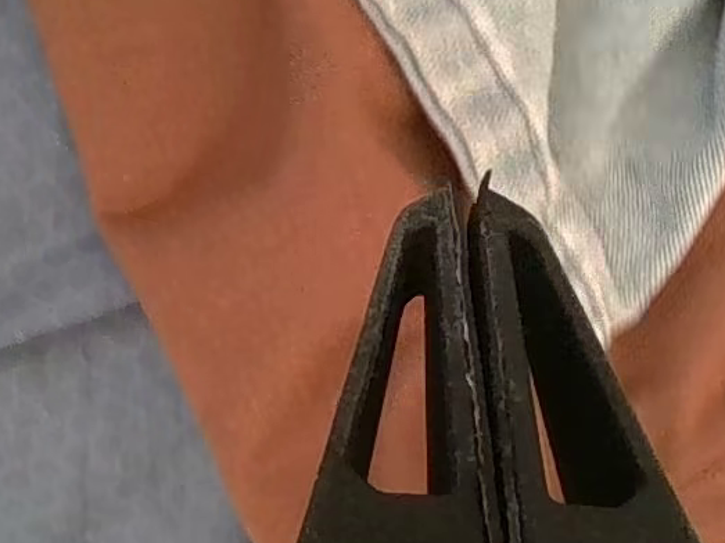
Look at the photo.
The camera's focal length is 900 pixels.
### What's the length of the vector from the denim hem at (465, 78) to the surface at (146, 391), in cm? Just the number.
11.2

### What distance separates the denim hem at (465, 78) from the camera, in cm? Just the number.
16.7

### the depth at the brown cloth at (216, 89), in cm? Just the number.
20.0

### Give me the range from the camera to the surface at (722, 76). Use cm. Just the number.
17.2

### the depth at the surface at (487, 47), in cm? Just the number.
16.6

### Measure the brown cloth at (216, 89) to the surface at (722, 76), straight line. Use cm. Just the number.
10.6

### How much distance separates the camera from the surface at (377, 230), in cm? Just the number.
18.9

### I want to know how far the surface at (20, 158) is from the camera. Use cm. Just the number.
21.1

